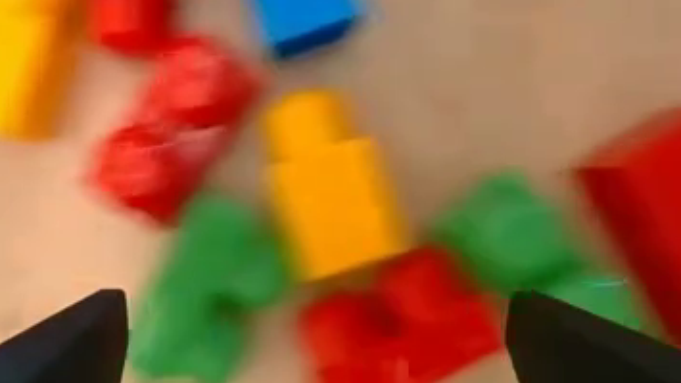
Seen by the camera, which item is not farther right, the green block @ (223, 278) or the long red block @ (394, 337)? -> The green block.
From the camera's spot, on which side of the green block @ (223, 278) should I tell someone to look for the long red block @ (394, 337), left or right? -> Right.
If the image is read out row by row starting from the top, is the long red block @ (394, 337) reached after the green block @ (223, 278)? -> Yes.
